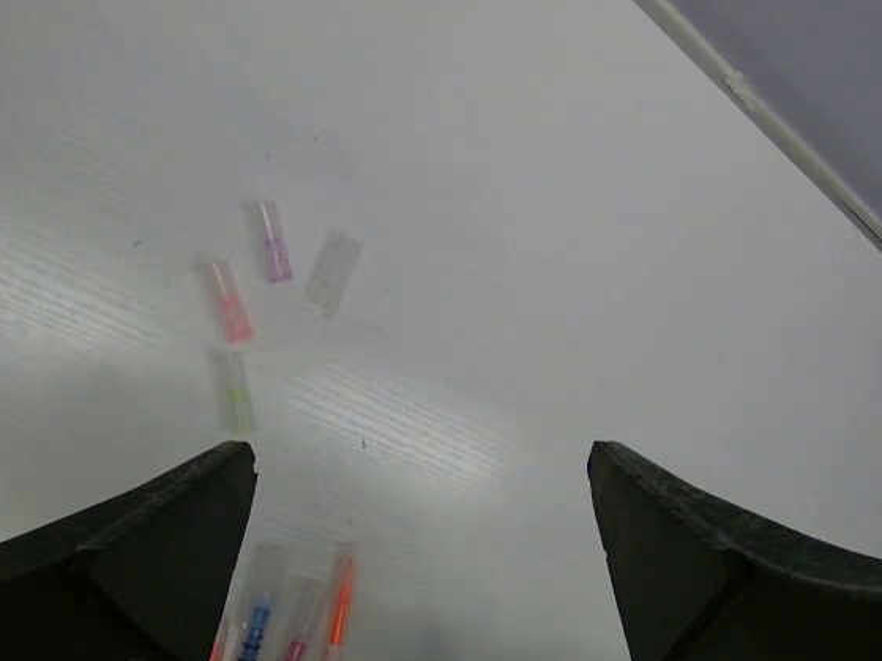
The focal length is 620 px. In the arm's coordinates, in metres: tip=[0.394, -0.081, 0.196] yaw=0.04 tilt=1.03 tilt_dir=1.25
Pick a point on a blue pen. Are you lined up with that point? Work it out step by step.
Blue pen: pixel (270, 557)
Spot straight below the gripper: (250, 431)
Error right in the image ≈ 0.010 m
Error up in the image ≈ -0.064 m
Image right, in the arm's axes = (cos(yaw), sin(yaw)) = (cos(0.04), sin(0.04)) = (0.999, 0.040)
Image up, in the arm's axes = (-sin(yaw), cos(yaw)) = (-0.040, 0.999)
Move = error right × image right + error up × image up = 0.010 × (0.999, 0.040) + (-0.064) × (-0.040, 0.999) = (0.013, -0.064) m
New position = tip + move = (0.394, -0.081) + (0.013, -0.064) = (0.407, -0.145) m
Length of the move = √(0.013² + (-0.064)²) = 0.065 m
Lined up (within 0.02 m)? 0.065 ≥ 0.02, so no
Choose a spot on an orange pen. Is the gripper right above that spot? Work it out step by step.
Orange pen: pixel (343, 570)
Spot straight below the gripper: (250, 431)
Error right in the image ≈ 0.049 m
Error up in the image ≈ -0.076 m
Image right, in the arm's axes = (cos(yaw), sin(yaw)) = (cos(0.04), sin(0.04)) = (0.999, 0.040)
Image up, in the arm's axes = (-sin(yaw), cos(yaw)) = (-0.040, 0.999)
Move = error right × image right + error up × image up = 0.049 × (0.999, 0.040) + (-0.076) × (-0.040, 0.999) = (0.052, -0.074) m
New position = tip + move = (0.394, -0.081) + (0.052, -0.074) = (0.446, -0.155) m
Length of the move = √(0.052² + (-0.074)²) = 0.090 m
Lined up (within 0.02 m)? 0.090 ≥ 0.02, so no
